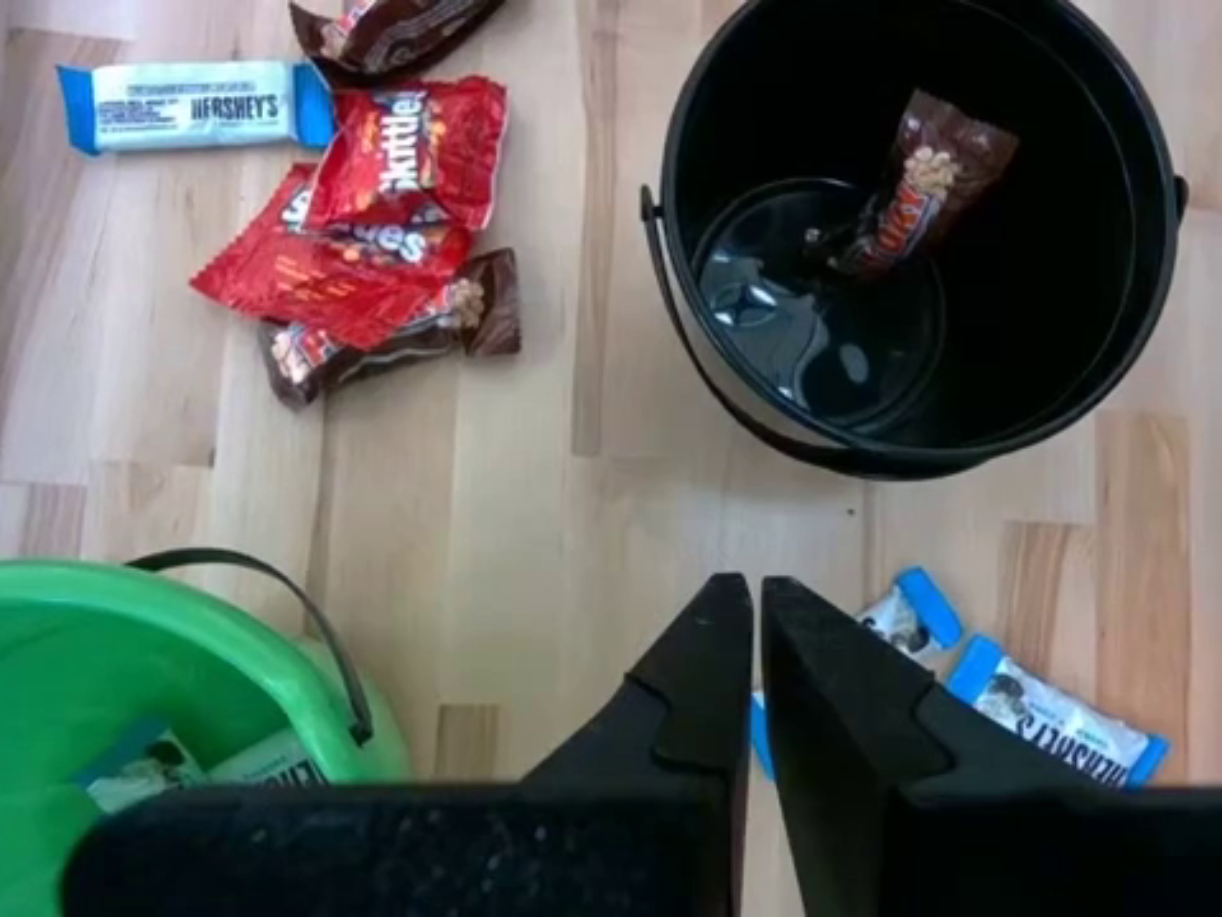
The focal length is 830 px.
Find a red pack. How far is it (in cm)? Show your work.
Location: (411, 161)
Edges: (330, 151), (498, 154)
Apparent size = √((498 - 330)² + (154 - 151)²) = 168 px
Physical size ≈ 6.1 cm
Distance = focal length × physical size / apparent size = 830 × 6.1 / 168 = 30.1 cm
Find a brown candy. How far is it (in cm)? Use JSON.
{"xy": [467, 322], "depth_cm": 30.3}
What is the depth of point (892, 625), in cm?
32.0
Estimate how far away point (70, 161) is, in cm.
30.9
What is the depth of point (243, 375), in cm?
31.0
